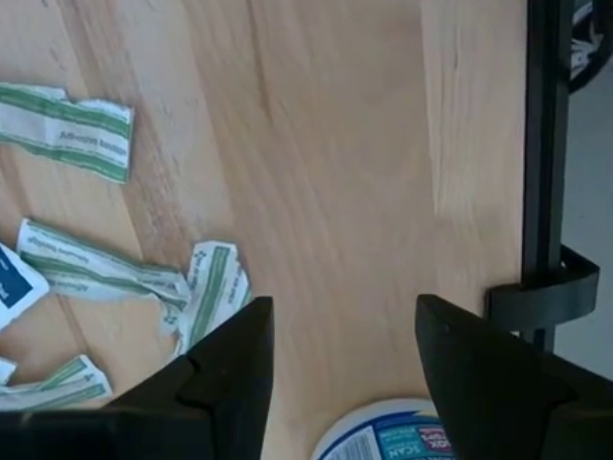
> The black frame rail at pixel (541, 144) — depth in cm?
20.4cm.
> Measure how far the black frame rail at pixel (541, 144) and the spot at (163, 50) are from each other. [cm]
16.9cm.
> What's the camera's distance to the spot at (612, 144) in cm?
21.8cm.
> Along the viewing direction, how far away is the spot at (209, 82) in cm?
18.2cm.
